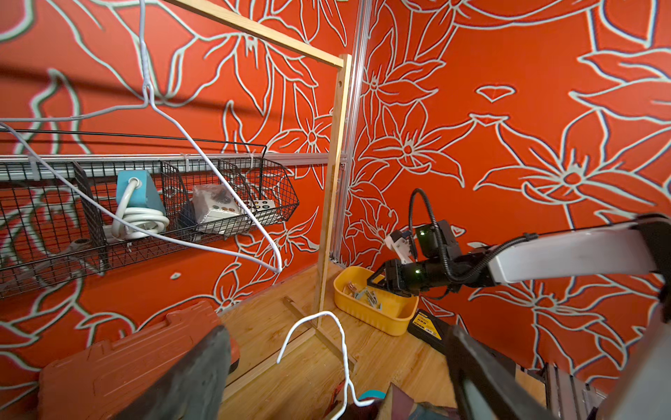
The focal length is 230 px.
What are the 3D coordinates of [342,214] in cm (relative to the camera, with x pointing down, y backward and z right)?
(4.3, -98.9, 1.4)

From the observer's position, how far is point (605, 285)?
53.7 cm

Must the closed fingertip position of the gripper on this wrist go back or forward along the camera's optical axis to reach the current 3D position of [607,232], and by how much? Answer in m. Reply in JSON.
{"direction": "forward", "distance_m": 0.203}

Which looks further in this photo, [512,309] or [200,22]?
[512,309]

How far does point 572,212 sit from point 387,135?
0.526m

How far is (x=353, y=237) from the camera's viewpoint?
3.229ft

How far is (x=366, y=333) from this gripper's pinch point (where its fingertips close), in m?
0.617

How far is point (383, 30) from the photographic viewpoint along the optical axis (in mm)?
782

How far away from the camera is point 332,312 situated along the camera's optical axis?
0.696 metres

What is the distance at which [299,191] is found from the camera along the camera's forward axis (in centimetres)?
79.1

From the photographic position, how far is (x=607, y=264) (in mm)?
295

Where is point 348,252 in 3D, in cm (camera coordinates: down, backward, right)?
(19.8, -101.2, 3.9)

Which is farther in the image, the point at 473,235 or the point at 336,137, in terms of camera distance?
the point at 473,235

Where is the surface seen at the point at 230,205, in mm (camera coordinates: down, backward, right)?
(4, -469, -218)

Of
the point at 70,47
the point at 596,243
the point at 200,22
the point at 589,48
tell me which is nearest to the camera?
the point at 596,243

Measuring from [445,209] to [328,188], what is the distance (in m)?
0.429

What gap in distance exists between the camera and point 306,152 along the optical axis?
0.765 meters

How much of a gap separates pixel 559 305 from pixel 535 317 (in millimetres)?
65

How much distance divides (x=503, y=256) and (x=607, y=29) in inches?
20.24

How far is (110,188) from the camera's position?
16.09 inches

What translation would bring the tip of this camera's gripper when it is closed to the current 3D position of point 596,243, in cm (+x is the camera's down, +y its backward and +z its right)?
(-0.1, -20.9, 33.3)

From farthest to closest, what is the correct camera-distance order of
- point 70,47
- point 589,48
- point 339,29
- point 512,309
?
point 339,29 → point 512,309 → point 589,48 → point 70,47

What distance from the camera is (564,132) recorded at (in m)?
0.542

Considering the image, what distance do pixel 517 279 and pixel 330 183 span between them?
356 millimetres

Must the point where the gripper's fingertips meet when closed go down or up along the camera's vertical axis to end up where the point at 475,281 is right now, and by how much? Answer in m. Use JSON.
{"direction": "down", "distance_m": 0.079}

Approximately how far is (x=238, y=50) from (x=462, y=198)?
68.7 cm
